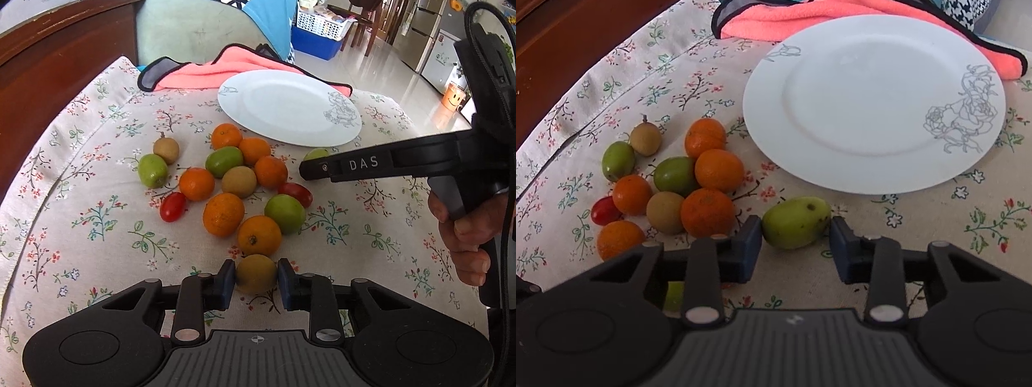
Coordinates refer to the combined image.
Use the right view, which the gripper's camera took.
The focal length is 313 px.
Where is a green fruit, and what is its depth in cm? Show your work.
Pixel: (796, 222)
Endpoints: (792, 198), (802, 247)
Apparent span = √((802 - 792)² + (247 - 198)²) = 50 px
True span ≈ 2.7 cm
Depth = focal length · true span / apparent span = 313 · 2.7 / 50 = 16.9 cm
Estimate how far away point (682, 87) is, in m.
0.30
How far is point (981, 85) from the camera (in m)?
0.21
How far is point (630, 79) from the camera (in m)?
0.34
